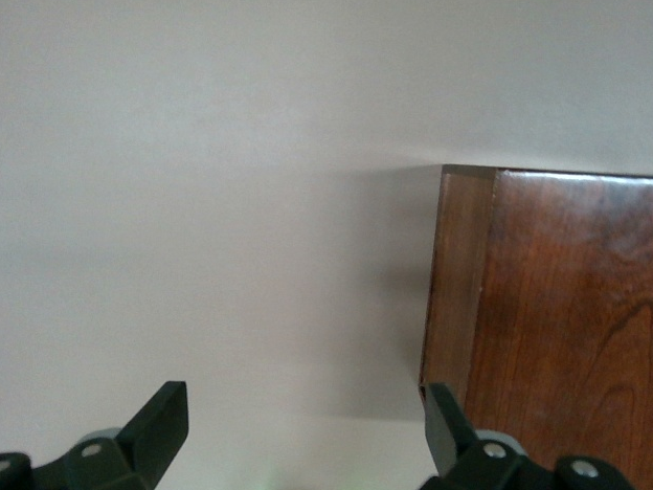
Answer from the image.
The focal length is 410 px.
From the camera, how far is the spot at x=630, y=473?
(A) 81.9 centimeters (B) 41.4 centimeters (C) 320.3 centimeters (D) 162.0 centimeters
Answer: B
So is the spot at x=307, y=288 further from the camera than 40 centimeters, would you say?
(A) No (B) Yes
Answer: B
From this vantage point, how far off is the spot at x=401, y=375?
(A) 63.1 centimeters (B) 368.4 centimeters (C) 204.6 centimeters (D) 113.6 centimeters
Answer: A
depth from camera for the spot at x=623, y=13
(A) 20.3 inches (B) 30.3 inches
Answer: A
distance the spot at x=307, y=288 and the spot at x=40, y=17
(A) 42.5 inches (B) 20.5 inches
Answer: B
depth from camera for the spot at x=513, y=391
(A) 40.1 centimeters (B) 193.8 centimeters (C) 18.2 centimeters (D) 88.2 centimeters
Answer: A
